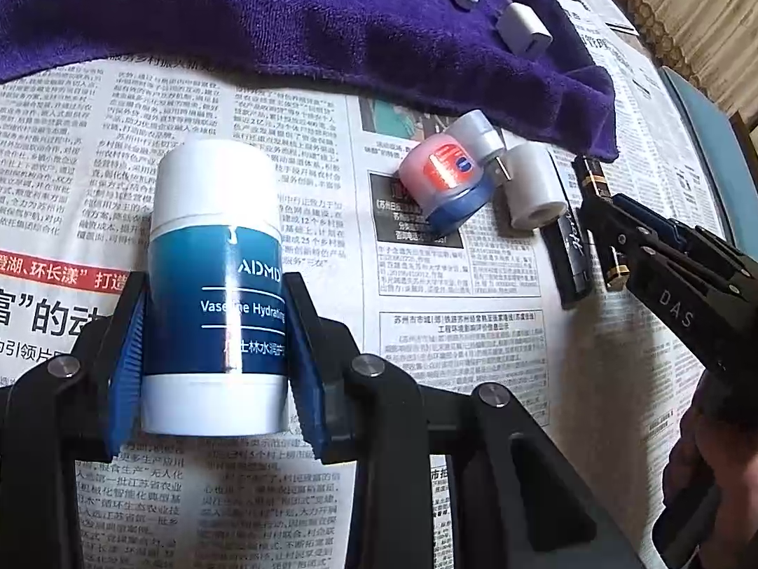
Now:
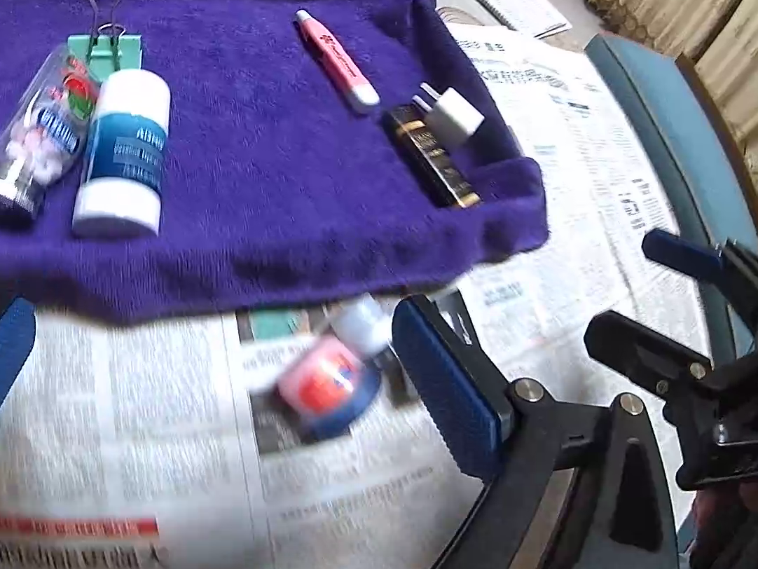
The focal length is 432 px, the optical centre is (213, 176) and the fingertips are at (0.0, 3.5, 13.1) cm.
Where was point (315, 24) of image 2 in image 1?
out of view
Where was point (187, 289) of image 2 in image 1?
[325, 48]
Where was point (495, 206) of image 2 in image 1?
[576, 83]
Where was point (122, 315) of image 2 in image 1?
[260, 64]
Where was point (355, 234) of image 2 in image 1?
[469, 47]
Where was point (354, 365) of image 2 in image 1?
[472, 162]
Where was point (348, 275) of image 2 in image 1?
[452, 92]
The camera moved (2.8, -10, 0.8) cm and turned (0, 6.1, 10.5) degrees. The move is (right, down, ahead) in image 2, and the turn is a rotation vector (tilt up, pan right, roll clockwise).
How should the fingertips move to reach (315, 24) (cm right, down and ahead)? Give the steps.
In image 1: out of view, so can't triangulate
Depth ~ 26.4 cm
Right of the camera ~ 6.7 cm
Down from the camera ~ -9.9 cm
Offset = (right, down, depth) - fingertips = (6.7, -9.9, 26.4) - (0.0, 3.5, 13.1) = (6.7, -13.4, 13.3) cm
Would closing now pinch that exact spot? no
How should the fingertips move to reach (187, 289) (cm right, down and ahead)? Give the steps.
In image 1: (325, 48)
Lens distortion: small
Without the rotation = (325, 48) rotated by (0, -6.1, -10.5) degrees = (253, 37)
Disparity in y = 37 - 289 = -252 px
Pixels from centre = 37 - 176 = -139 px
Depth = (focal length * move down - pixels from centre * move ahead) / disparity = (432 * (-10) - (-139) * 0.8) / (-252) = (-4320 - (-111.2)) / (-252) = -4208.8 / (-252) = 16.7 cm
Right of the camera = (x - centre x) * depth / focal length = (187 - 213) * 16.7 / 432 = -1.0 cm
Down from the camera = (y - centre y) * depth / focal length = (289 - 176) * 16.7 / 432 = 4.4 cm
Offset = (right, down, depth) - fingertips = (-1.0, 4.4, 16.7) - (0.0, 3.5, 13.1) = (-1.0, 0.9, 3.6) cm
Would closing now pinch that exact spot? no
